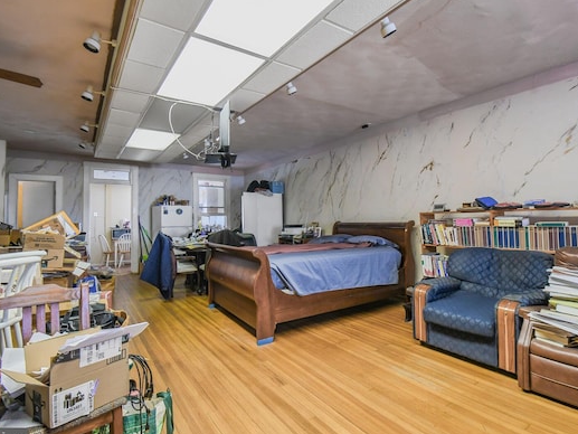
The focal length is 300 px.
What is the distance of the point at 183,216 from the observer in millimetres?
7461

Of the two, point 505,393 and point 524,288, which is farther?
point 524,288

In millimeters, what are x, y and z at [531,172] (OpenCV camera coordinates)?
(2551, -464, 3016)

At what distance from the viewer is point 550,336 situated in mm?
1902

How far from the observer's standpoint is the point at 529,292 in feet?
7.73

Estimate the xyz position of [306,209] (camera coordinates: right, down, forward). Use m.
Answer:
(0.40, -0.16, 6.37)

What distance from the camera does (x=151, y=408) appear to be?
133 cm

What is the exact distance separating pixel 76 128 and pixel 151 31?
140 inches

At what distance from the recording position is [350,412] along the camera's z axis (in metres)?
1.87

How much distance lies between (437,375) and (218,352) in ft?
6.09

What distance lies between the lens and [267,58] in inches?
99.0

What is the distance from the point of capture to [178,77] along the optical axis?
9.49 feet

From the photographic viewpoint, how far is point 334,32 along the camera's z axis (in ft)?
6.94

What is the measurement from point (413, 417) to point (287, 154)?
18.4 feet

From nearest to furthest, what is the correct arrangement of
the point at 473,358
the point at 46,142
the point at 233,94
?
the point at 473,358, the point at 233,94, the point at 46,142

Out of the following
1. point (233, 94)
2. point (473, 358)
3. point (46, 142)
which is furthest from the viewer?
point (46, 142)

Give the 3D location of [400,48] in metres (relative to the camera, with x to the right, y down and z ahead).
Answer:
(0.96, -1.43, 2.51)

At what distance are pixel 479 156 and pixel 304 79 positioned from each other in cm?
223

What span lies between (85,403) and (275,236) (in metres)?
5.98

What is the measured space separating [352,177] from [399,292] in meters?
2.09

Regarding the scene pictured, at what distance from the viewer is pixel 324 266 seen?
3343 mm

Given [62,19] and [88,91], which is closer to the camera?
[62,19]
